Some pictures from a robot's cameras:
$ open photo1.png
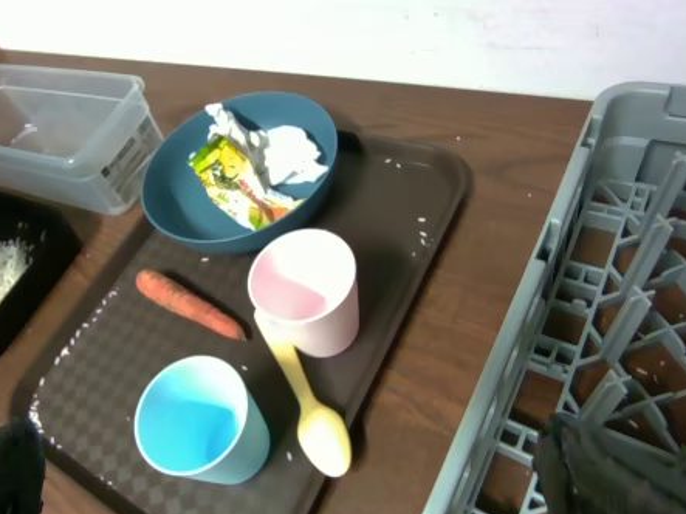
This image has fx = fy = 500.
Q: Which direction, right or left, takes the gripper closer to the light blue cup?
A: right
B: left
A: B
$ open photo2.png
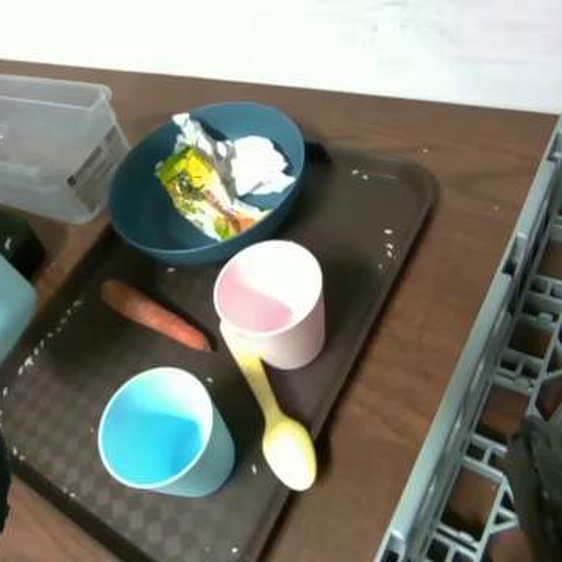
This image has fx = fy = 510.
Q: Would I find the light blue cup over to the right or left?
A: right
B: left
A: B
